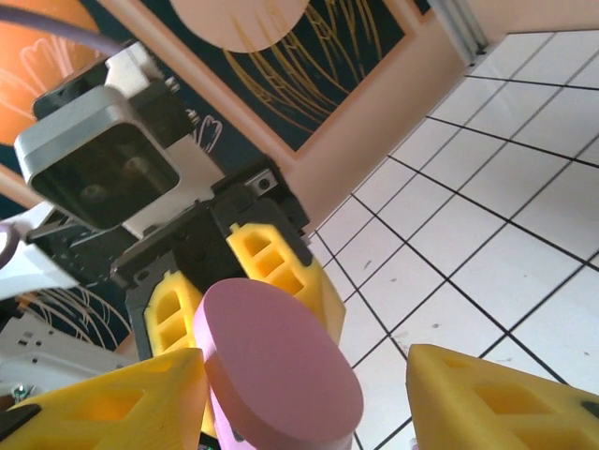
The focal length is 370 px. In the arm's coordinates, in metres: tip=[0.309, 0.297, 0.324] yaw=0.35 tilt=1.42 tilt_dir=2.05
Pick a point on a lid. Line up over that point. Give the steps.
Lid: at (282, 367)
Where the gripper would land: (313, 369)
Error right in the picture ~ -0.005 m
Error up in the picture ~ 0.000 m
Picture right, in the arm's axes = (cos(yaw), sin(yaw)) = (cos(0.35), sin(0.35)) = (0.939, 0.343)
Picture up, in the arm's axes = (-sin(yaw), cos(yaw)) = (-0.343, 0.939)
Move = error right * picture right + error up * picture up = -0.005 * (0.939, 0.343) + 0.000 * (-0.343, 0.939) = (-0.005, -0.002) m
New position = tip + move = (0.309, 0.297) + (-0.005, -0.002) = (0.304, 0.295) m
Length of the move = sqrt((-0.005)**2 + (-0.002)**2) = 0.005 m
Lined up already (within 0.02 m)? 0.005 < 0.02, so yes
